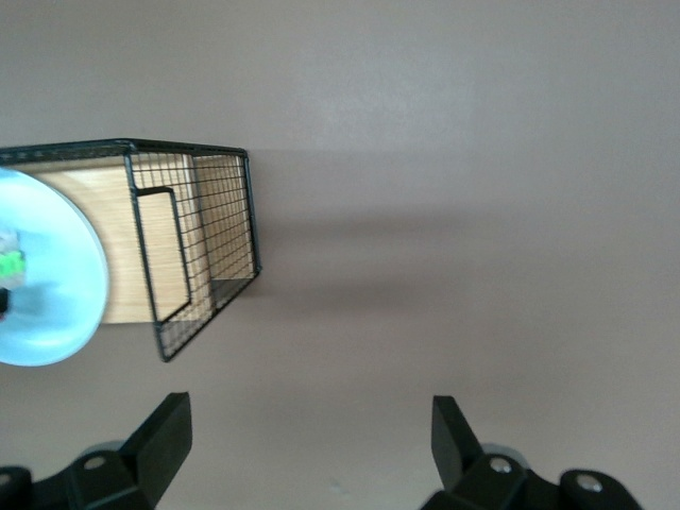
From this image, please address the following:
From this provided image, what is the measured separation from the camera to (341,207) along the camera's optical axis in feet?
1.656

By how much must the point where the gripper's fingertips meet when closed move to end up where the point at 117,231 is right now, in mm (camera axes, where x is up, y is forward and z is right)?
(83, 205, -193)

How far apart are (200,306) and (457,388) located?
1.172 feet

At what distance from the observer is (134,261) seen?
375 mm

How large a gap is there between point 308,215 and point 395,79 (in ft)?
0.614

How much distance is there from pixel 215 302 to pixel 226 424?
291 millimetres

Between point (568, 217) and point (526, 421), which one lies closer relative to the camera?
point (568, 217)

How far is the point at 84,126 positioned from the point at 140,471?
524mm

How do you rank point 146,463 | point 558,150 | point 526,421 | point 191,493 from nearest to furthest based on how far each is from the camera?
point 146,463 → point 558,150 → point 526,421 → point 191,493

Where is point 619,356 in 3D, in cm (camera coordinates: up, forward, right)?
(-12.7, 52.0, 35.4)

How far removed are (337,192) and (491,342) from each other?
27.5 centimetres

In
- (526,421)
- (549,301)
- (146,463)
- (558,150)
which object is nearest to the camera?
(146,463)

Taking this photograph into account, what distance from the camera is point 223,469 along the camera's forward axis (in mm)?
615

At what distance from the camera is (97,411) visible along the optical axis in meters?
0.609

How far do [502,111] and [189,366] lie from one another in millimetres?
521

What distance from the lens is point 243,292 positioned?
1.783 feet

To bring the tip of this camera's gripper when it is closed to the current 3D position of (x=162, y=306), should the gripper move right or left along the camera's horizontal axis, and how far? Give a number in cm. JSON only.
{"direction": "left", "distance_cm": 15.8}

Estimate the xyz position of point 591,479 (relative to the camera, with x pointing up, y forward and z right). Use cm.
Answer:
(-5.3, 9.6, 5.9)

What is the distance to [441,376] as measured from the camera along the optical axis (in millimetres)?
547

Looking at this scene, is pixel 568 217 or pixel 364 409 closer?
pixel 568 217

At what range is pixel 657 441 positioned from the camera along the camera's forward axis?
0.543m

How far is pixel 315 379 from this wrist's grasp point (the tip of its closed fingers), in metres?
0.417

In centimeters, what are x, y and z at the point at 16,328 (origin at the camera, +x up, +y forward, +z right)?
(-7.1, 39.9, -31.9)

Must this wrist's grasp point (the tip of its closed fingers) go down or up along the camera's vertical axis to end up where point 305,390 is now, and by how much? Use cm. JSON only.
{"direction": "down", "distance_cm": 12.6}

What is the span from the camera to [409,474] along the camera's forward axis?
589mm

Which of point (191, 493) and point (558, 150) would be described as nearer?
point (558, 150)

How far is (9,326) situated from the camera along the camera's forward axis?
0.398 metres
